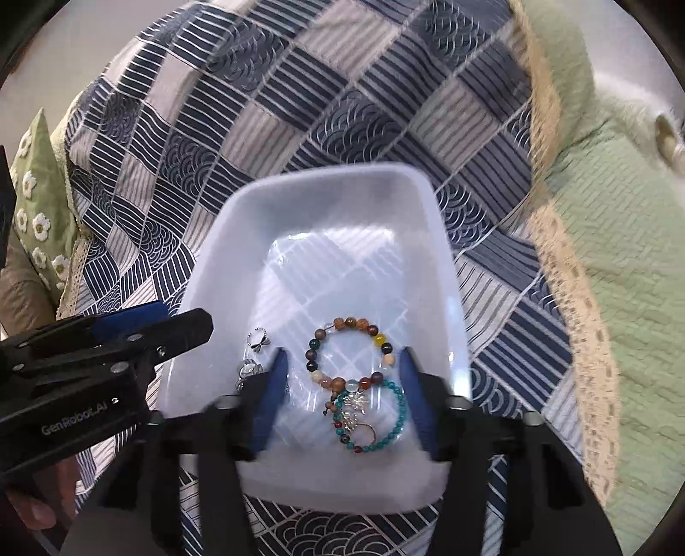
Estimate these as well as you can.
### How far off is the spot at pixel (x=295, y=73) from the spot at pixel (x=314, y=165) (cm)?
10.3 cm

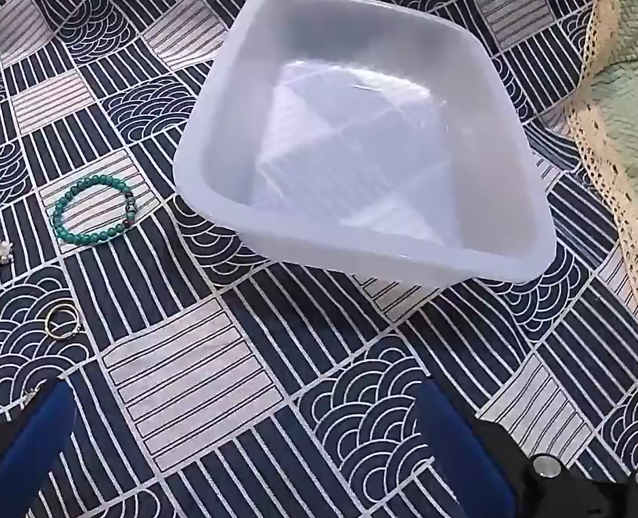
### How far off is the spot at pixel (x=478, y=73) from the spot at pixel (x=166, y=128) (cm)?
25.9 cm

